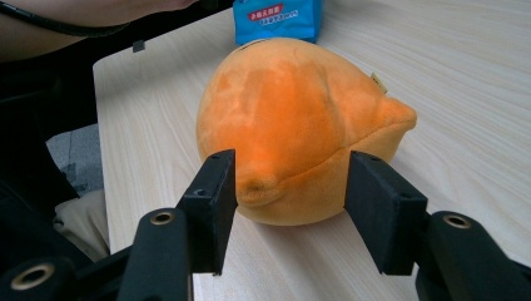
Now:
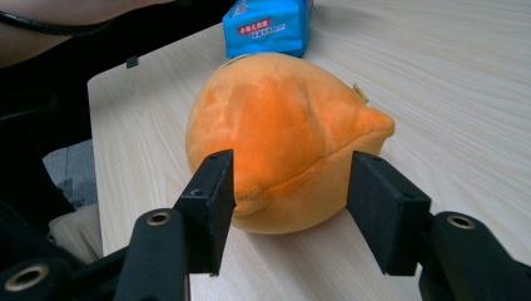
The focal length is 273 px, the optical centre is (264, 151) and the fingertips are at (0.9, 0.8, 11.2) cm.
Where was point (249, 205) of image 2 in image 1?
[265, 195]
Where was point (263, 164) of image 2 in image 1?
[280, 154]
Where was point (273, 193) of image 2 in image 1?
[290, 184]
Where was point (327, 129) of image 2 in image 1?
[347, 119]
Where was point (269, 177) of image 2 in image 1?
[286, 167]
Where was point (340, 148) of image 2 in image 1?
[359, 139]
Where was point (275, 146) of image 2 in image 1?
[293, 135]
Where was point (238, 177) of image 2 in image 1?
[254, 166]
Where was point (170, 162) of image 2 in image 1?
[178, 149]
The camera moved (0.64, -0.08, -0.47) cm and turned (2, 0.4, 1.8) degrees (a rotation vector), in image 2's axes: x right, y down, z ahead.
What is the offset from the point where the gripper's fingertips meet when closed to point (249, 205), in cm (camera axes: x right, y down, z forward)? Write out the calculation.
Match in image 1: (265, 195)
Lens distortion: small
With the camera's turn undone = (265, 195) rotated by (-2, -0.4, -1.8) degrees = (265, 205)
Disparity in x = 265 - 249 = 16 px
Pixels from centre = 265 - 264 = 1 px
Depth = (focal length * move right - pixels from centre * move ahead) / disparity = (273 * 0.64 - 1 * (-0.47)) / 16 = (174.72 - (-0.47)) / 16 = 175.19 / 16 = 10.9 cm
Right of the camera = (x - centre x) * depth / focal length = (249 - 264) * 10.9 / 273 = -0.6 cm
Down from the camera = (y - centre y) * depth / focal length = (205 - 151) * 10.9 / 273 = 2.2 cm
From the fingertips = (right, down, depth) - fingertips = (-0.6, 2.2, 10.9) - (0.9, 0.8, 11.2) = (-1.5, 1.4, -0.3) cm
Between the fingers? maybe
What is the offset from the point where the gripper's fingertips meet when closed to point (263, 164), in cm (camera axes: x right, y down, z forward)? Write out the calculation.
Match in image 1: (280, 154)
Lens distortion: small
With the camera's turn undone = (280, 154) rotated by (-2, -0.4, -1.8) degrees = (278, 163)
Disparity in x = 278 - 263 = 15 px
Pixels from centre = 278 - 264 = 14 px
Depth = (focal length * move right - pixels from centre * move ahead) / disparity = (273 * 0.64 - 14 * (-0.47)) / 15 = (174.72 - (-6.58)) / 15 = 181.3 / 15 = 12.1 cm
Right of the camera = (x - centre x) * depth / focal length = (263 - 264) * 12.1 / 273 = 0.0 cm
Down from the camera = (y - centre y) * depth / focal length = (164 - 151) * 12.1 / 273 = 0.6 cm
From the fingertips = (right, down, depth) - fingertips = (0.0, 0.6, 12.1) - (0.9, 0.8, 11.2) = (-0.9, -0.2, 0.9) cm
Between the fingers? maybe
